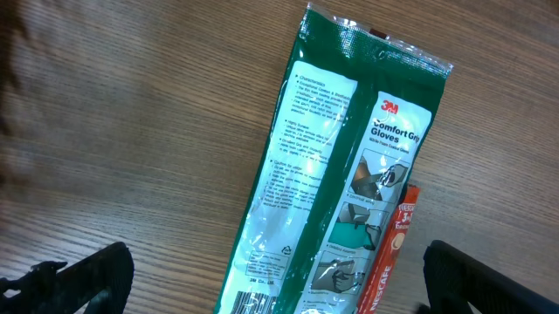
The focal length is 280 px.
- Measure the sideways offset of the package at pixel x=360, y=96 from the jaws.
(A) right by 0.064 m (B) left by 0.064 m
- (A) right by 0.064 m
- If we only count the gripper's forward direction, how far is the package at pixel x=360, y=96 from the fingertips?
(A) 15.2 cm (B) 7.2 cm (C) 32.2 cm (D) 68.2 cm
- (A) 15.2 cm
